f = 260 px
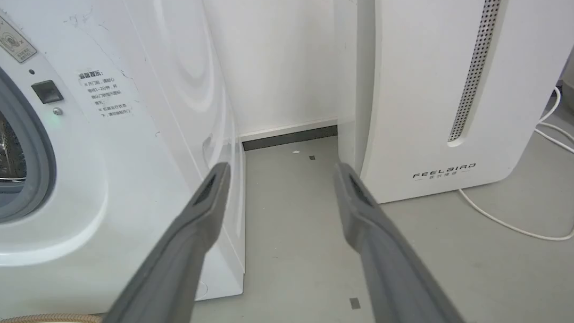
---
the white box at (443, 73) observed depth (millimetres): 435
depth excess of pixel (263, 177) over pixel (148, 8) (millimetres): 532
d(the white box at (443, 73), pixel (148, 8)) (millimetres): 448
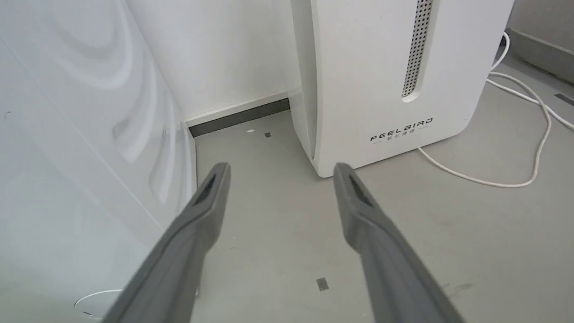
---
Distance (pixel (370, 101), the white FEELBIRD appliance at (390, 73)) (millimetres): 56
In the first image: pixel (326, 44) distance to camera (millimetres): 751
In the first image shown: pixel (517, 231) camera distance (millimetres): 574
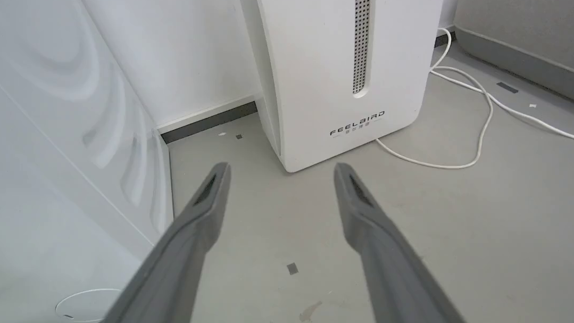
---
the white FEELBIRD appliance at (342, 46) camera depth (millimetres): 460
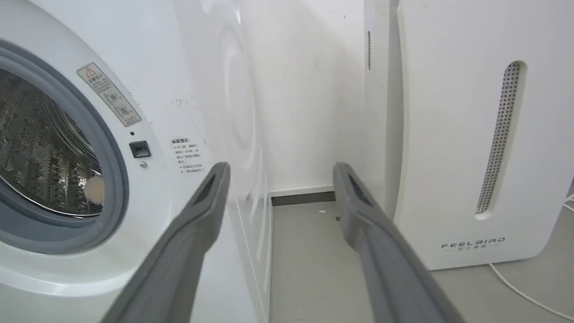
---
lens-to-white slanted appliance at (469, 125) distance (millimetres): 462
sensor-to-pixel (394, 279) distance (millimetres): 69
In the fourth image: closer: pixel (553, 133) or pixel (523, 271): pixel (553, 133)
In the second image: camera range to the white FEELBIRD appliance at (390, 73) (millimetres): 445
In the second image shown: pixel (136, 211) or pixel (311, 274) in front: pixel (136, 211)
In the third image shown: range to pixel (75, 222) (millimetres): 298
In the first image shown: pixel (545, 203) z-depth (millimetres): 615
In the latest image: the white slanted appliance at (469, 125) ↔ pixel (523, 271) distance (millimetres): 447
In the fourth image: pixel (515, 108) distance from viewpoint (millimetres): 451
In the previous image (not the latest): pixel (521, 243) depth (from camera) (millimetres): 474
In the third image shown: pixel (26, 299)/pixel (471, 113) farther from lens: pixel (471, 113)
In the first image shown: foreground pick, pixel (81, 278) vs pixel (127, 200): pixel (127, 200)
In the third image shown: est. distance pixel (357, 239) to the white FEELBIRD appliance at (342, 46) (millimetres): 440
